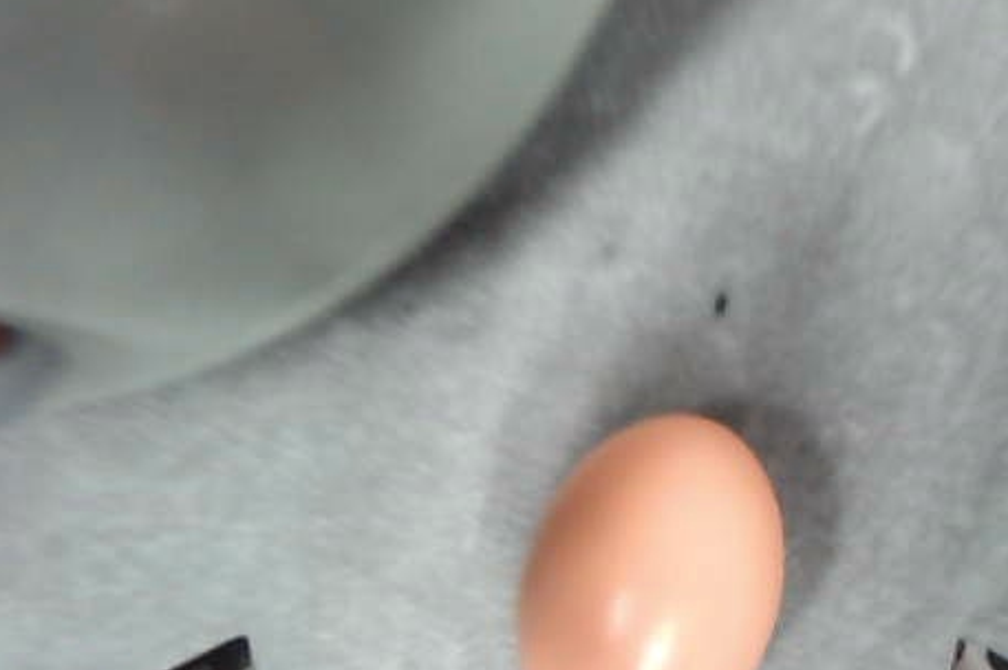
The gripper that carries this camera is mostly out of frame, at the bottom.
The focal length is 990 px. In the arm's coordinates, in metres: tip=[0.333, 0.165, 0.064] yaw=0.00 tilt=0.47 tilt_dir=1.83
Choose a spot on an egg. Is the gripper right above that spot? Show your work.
Egg: pixel (656, 582)
Spot straight below the gripper: (627, 647)
Error right in the image ≈ 0.005 m
Error up in the image ≈ 0.010 m
Image right, in the arm's axes = (cos(yaw), sin(yaw)) = (cos(0.00), sin(0.00)) = (1.000, 0.000)
Image up, in the arm's axes = (-sin(yaw), cos(yaw)) = (0.000, 1.000)
Move = error right × image right + error up × image up = 0.005 × (1.000, 0.000) + 0.010 × (0.000, 1.000) = (0.005, 0.010) m
Goal = tip + move = (0.333, 0.165) + (0.005, 0.010) = (0.338, 0.175) m
Distance to move = √(0.005² + 0.010²) = 0.011 m
Lined up (within 0.02 m)? 0.011 < 0.02, so yes
